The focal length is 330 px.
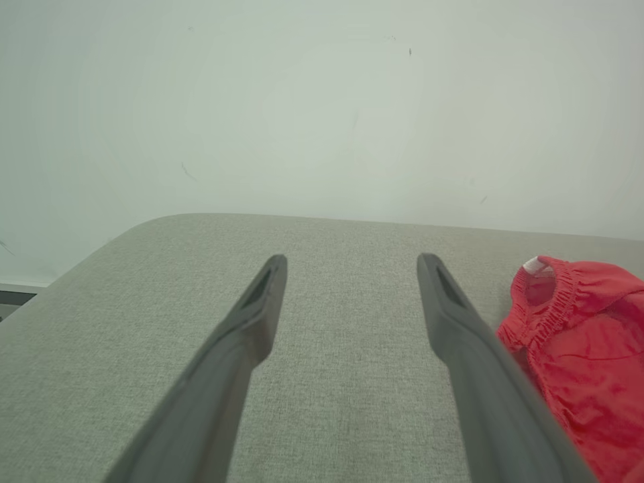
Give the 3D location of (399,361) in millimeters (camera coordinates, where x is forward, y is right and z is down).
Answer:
(241, 60, 92)

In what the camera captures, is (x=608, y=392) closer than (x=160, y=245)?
Yes

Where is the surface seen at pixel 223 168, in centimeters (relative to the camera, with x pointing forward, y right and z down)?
(64.2, -18.7, -14.0)

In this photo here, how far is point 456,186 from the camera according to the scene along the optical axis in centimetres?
61.7

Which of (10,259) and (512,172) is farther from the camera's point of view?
(10,259)

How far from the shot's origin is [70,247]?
2.428 ft

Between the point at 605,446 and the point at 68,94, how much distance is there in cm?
86.7

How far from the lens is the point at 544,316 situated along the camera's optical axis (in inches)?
9.04

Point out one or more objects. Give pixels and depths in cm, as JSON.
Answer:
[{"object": "red garment", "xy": [622, 363], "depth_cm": 21.4}]

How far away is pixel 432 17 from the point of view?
516 mm

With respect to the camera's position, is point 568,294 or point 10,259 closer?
point 568,294

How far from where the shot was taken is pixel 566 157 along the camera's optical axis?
0.577 metres

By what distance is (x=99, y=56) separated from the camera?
23.04 inches

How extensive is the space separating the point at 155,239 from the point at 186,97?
0.986ft

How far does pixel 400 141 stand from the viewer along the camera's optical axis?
23.37 inches

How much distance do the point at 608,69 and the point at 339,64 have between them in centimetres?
46.7

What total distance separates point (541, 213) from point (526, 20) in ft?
1.139

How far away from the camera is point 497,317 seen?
27.5cm
